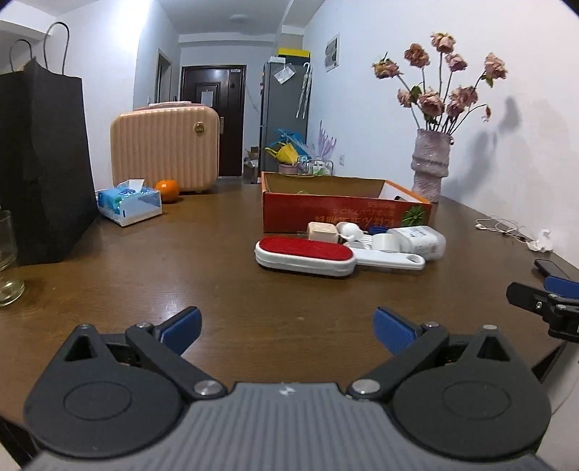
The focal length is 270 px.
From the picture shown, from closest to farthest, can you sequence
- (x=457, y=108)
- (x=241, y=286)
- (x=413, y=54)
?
(x=241, y=286), (x=413, y=54), (x=457, y=108)

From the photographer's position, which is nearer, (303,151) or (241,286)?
(241,286)

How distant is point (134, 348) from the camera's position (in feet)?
0.250

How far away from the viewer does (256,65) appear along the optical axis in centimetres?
410.2

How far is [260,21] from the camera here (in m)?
3.118

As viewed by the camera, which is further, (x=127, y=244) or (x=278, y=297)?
(x=127, y=244)

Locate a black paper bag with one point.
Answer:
[40, 163]

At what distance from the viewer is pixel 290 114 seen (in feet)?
9.876

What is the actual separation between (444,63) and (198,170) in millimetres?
1090

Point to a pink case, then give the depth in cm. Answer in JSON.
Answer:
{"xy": [165, 147], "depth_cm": 61.7}

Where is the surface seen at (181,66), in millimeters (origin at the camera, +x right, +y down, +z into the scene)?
(-1934, -3154, 3832)

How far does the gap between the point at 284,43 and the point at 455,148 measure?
133.55 inches

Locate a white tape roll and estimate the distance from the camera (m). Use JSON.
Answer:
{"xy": [385, 242], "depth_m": 0.368}

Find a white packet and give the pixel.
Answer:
(542, 242)

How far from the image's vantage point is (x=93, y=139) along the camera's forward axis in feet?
7.250

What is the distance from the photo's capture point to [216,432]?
0.043 metres

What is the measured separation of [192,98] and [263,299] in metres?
4.982

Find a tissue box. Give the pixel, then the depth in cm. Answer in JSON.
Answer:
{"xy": [129, 203], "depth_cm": 45.2}

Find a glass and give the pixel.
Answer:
(7, 261)

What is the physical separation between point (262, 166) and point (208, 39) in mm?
2730

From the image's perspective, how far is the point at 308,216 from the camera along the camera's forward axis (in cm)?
45.8

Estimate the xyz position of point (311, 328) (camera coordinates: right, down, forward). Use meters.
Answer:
(0.022, 0.082, 0.251)

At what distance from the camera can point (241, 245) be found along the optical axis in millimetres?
416
